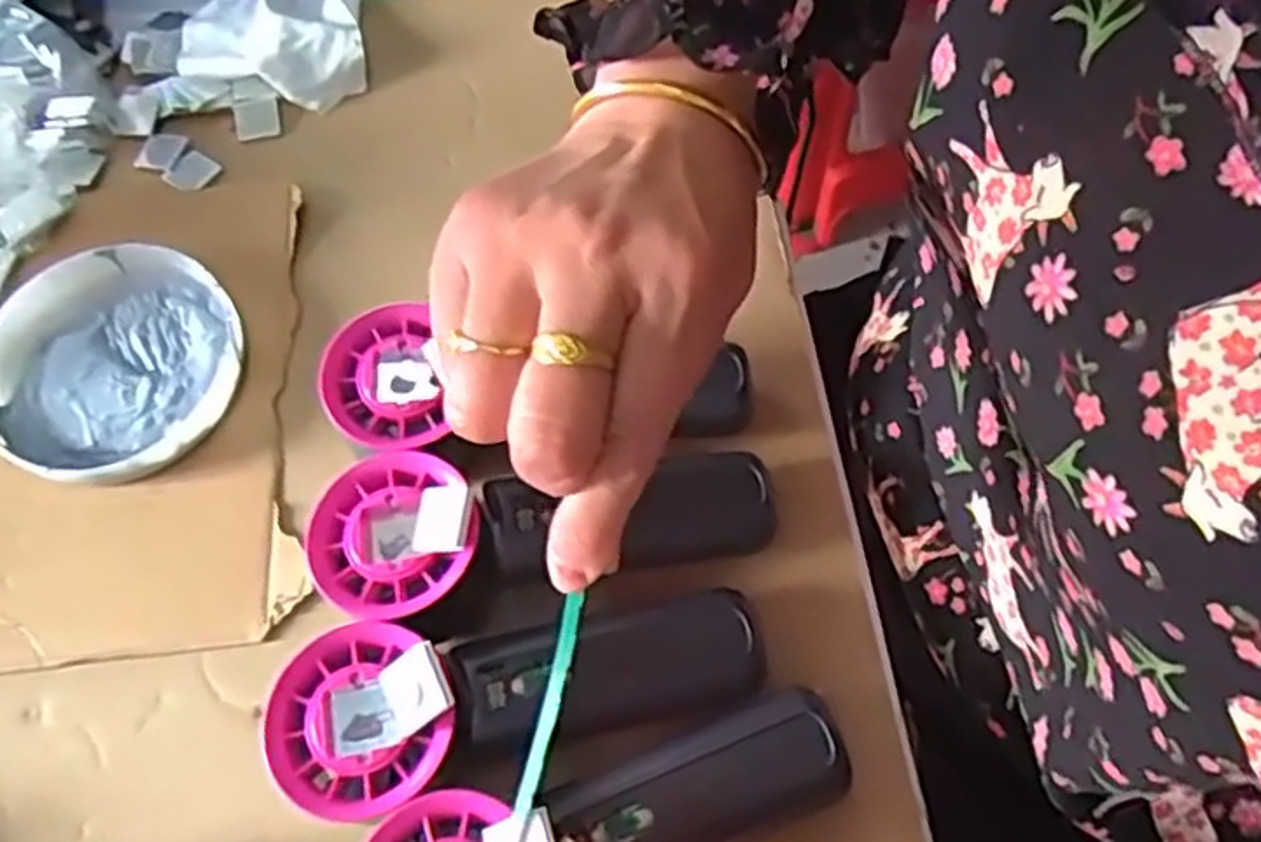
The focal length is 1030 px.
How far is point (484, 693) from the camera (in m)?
0.32
